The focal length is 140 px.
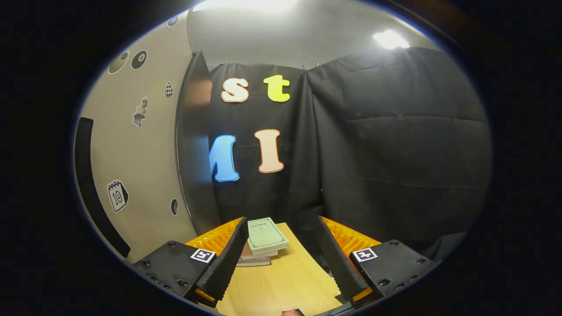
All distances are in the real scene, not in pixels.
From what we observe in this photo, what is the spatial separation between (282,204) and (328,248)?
791 mm

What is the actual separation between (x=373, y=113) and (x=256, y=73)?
75.8cm

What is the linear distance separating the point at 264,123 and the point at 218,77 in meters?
0.472

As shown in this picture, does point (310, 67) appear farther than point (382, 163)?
Yes

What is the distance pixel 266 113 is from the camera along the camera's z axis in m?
0.778

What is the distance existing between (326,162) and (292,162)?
0.210 meters

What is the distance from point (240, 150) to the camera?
0.733 m

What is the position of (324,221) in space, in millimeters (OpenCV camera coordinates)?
(44, 70, 127)

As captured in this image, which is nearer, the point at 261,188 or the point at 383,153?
the point at 383,153

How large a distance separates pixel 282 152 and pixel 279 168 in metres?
0.105

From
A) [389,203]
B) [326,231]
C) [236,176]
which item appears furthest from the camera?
[236,176]

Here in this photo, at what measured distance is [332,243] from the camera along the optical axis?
0.086 metres

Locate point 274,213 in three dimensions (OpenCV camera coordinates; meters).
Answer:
(-0.048, 0.375, 0.831)

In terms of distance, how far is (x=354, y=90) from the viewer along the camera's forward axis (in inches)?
23.22

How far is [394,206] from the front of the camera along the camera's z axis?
0.467 meters

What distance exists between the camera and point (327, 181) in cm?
76.6

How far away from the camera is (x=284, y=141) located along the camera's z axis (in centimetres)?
82.5

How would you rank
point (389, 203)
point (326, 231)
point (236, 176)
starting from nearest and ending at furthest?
1. point (326, 231)
2. point (389, 203)
3. point (236, 176)

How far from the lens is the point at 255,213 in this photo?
785 mm

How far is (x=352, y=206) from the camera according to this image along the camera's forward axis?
64.1 cm

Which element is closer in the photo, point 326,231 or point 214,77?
point 326,231

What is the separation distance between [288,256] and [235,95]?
96.3 cm

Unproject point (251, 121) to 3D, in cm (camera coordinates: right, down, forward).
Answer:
(-17.1, -25.7, 74.7)
